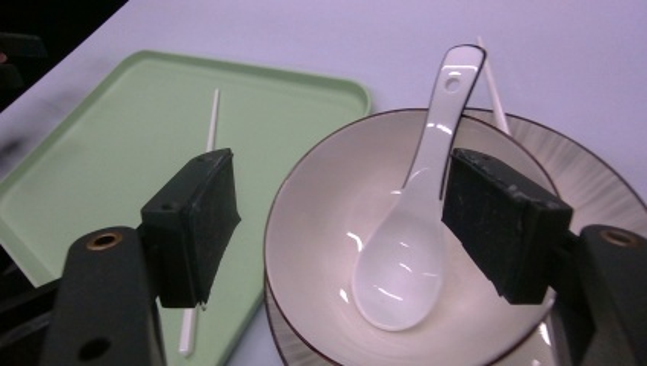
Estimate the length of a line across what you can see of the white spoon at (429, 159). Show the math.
Real size: about 13.3 cm
Opposite edges: (384, 328), (461, 45)
Size in pixels = sqrt((461 - 384)^2 + (328 - 45)^2) = 293 px
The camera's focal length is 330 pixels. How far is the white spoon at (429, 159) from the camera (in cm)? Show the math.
Distance from the camera = focal length * real size / size in pixels = 330 * 13.3 / 293 = 15.0 cm
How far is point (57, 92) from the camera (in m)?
0.498
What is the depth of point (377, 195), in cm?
17.6
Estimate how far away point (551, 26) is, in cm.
25.0
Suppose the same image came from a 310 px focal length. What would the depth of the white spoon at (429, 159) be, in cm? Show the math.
Distance from the camera = focal length * real size / size in pixels = 310 * 13.3 / 293 = 14.1 cm
